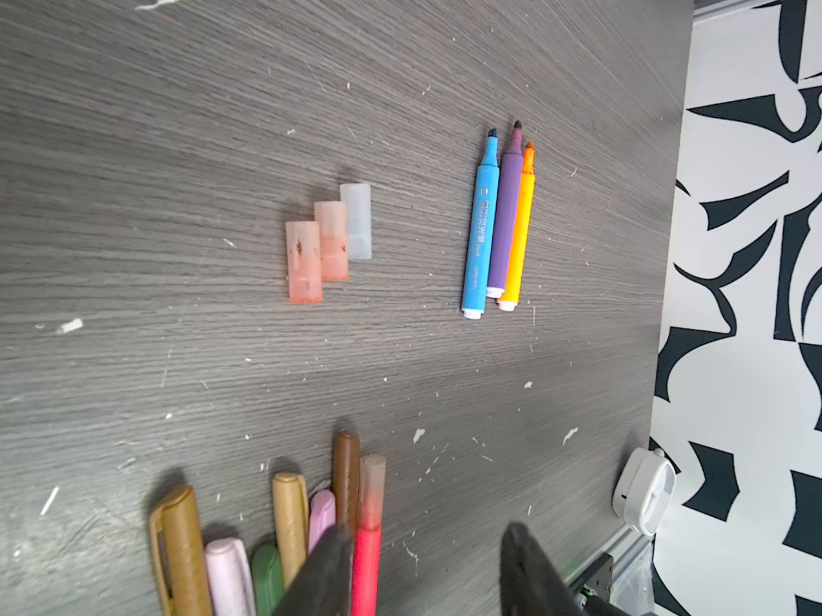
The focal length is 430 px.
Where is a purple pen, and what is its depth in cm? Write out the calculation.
Pixel: (512, 161)
Opposite edges: (495, 298), (517, 121)
Size in pixels = √((517 - 495)² + (298 - 121)²) = 178 px
Actual size ≈ 12.4 cm
Depth = focal length × actual size / size in pixels = 430 × 12.4 / 178 = 30.0 cm
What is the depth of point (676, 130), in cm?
62.5
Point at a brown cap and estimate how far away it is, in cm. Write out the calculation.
Pixel: (176, 516)
Opposite edges: (154, 565), (204, 557)
Size in pixels = √((204 - 154)² + (565 - 557)²) = 51 px
Actual size ≈ 2.0 cm
Depth = focal length × actual size / size in pixels = 430 × 2.0 / 51 = 16.9 cm
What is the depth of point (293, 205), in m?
0.21
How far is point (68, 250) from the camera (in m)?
0.15
